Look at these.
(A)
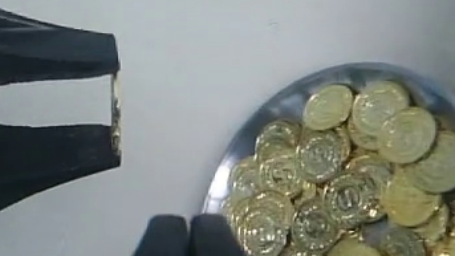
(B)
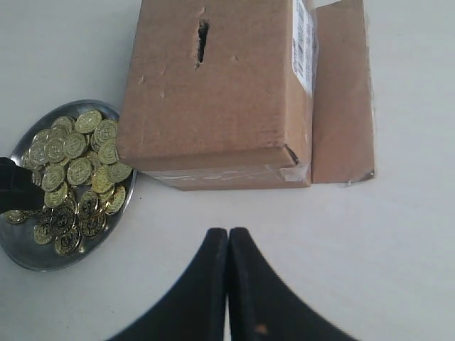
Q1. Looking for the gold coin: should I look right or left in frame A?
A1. Right

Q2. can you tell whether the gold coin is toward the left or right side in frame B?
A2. Left

